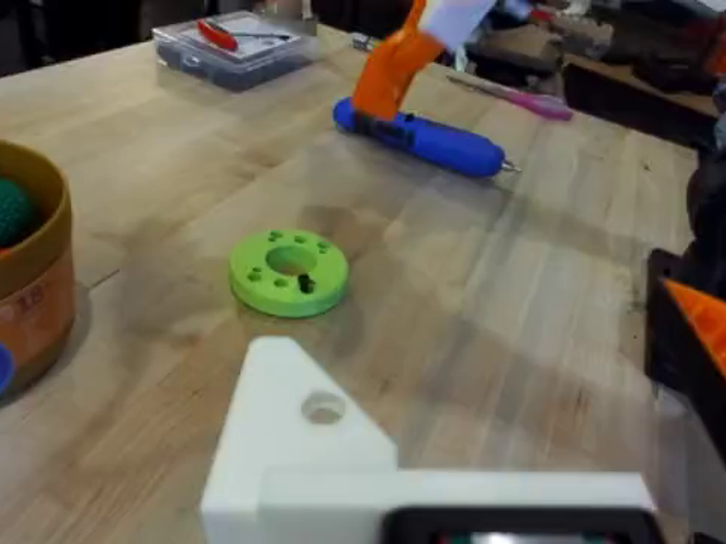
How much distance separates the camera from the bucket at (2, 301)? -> That's 26.0 cm.
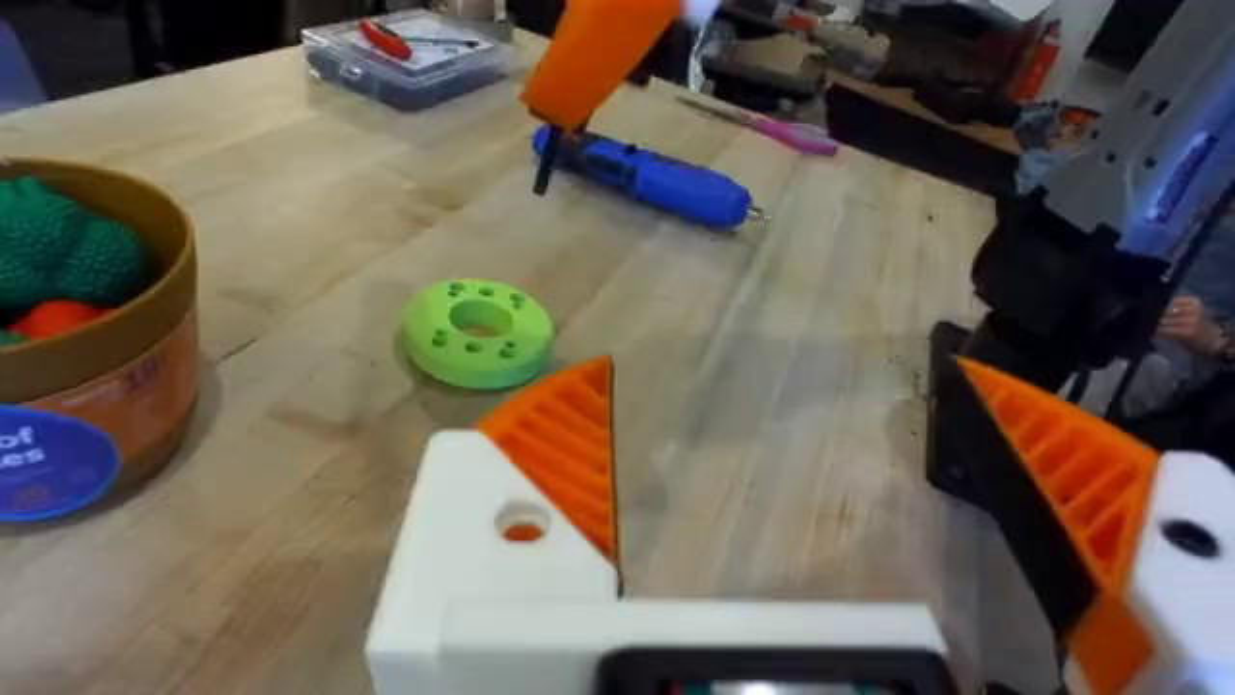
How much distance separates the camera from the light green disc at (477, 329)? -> That's 43.8 cm.
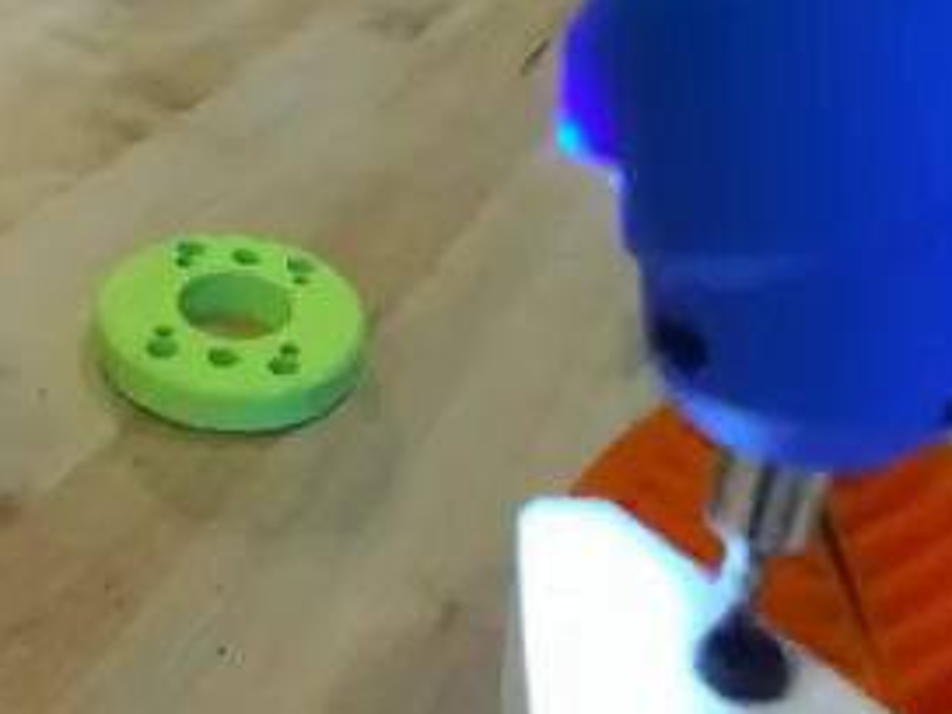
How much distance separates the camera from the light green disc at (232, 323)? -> That's 43.9 cm.
